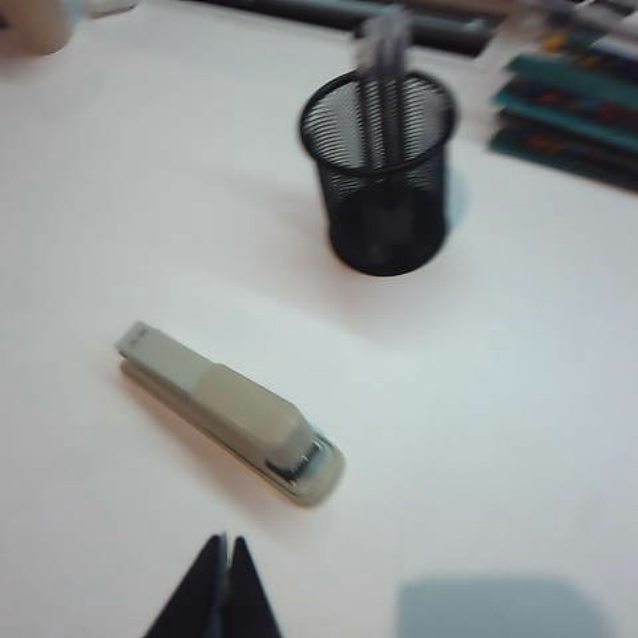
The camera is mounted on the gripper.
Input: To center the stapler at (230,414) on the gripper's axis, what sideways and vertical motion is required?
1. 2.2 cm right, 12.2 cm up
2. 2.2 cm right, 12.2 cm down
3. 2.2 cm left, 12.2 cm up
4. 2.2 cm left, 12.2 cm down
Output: 4
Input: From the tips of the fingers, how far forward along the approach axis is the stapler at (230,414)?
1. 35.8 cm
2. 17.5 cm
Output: 2
